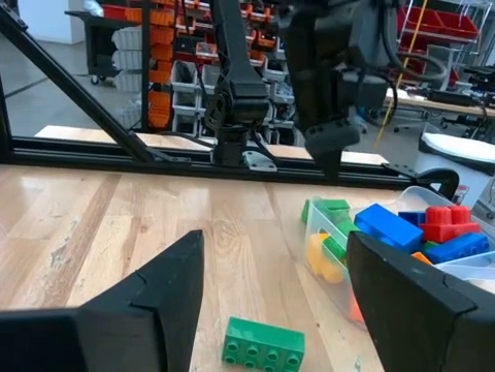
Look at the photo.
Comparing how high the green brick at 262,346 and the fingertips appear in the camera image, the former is lower.
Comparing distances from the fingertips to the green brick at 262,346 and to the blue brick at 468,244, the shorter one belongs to the green brick.
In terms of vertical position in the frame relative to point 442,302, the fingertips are further up.
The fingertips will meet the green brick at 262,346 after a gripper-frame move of 0.001 m to the right, 0.153 m down and 0.106 m forward.
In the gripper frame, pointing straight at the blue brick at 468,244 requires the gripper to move down.
